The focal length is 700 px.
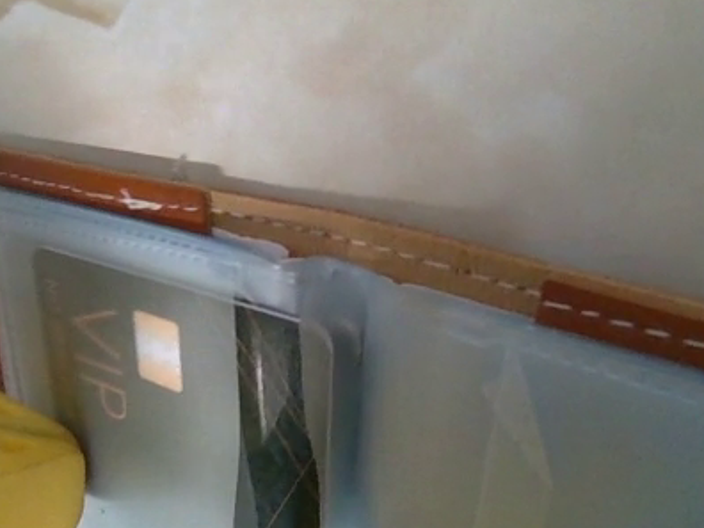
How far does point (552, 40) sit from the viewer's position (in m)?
0.069

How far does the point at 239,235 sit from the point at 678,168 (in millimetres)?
51

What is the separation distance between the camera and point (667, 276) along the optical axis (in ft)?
0.231

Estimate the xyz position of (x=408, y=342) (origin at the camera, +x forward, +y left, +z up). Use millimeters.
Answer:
(82, -6, -9)

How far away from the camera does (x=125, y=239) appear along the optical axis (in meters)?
0.097

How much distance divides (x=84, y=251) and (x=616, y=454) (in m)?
0.076

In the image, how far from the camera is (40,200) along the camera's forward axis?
0.339 ft

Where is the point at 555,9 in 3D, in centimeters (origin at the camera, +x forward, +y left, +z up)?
(6.8, -1.9, 2.3)

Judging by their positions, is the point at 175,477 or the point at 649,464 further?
the point at 175,477

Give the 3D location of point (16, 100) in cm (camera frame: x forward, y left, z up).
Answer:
(10.5, 5.1, 2.5)

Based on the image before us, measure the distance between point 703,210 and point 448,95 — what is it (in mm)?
27

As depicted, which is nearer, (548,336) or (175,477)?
(548,336)

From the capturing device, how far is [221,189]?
92 mm

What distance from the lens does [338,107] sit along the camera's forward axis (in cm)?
8.1

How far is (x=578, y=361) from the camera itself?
7.4cm

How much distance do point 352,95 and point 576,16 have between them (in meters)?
0.024

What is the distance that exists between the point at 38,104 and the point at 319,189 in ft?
0.160

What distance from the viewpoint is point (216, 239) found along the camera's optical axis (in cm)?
9.1

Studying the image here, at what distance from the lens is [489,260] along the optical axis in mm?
76

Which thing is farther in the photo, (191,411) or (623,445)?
(191,411)
